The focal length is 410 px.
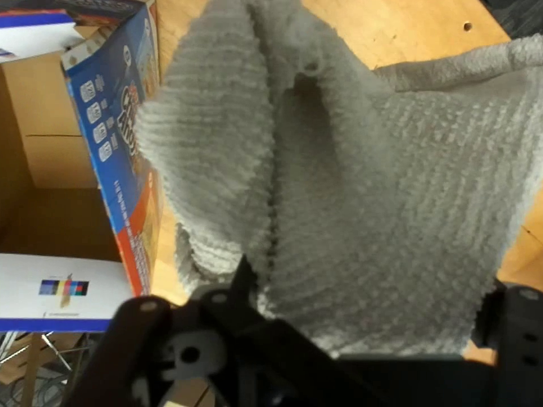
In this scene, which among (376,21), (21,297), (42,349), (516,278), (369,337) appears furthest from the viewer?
(42,349)

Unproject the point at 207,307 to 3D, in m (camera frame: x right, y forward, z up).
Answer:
(-0.017, 0.113, -0.029)

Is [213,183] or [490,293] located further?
[213,183]

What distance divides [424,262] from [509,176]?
4.0 cm

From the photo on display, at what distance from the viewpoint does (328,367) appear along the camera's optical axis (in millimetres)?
84

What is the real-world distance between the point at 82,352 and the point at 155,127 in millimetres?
2143

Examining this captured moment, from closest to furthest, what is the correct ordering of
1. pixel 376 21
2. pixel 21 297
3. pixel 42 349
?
pixel 21 297 < pixel 376 21 < pixel 42 349

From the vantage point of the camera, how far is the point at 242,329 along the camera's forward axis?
98mm

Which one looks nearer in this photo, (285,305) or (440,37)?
(285,305)

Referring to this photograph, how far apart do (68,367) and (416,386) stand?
226.6cm

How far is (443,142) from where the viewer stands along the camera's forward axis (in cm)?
14.7

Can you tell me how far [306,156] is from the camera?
15.9cm

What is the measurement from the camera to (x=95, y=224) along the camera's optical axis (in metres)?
0.47

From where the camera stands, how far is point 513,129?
0.14 m

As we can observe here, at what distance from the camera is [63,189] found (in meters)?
0.52

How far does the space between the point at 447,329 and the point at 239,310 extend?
0.213 feet

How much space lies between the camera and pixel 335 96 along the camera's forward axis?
0.508 feet

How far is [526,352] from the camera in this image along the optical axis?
8.9cm

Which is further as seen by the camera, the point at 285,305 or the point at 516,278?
the point at 516,278

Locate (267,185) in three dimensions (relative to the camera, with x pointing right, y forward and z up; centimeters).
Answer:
(-0.2, 15.3, 0.7)

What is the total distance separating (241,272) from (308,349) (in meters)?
0.05

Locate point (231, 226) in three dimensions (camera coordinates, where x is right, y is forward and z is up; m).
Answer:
(-0.014, 0.147, -0.008)
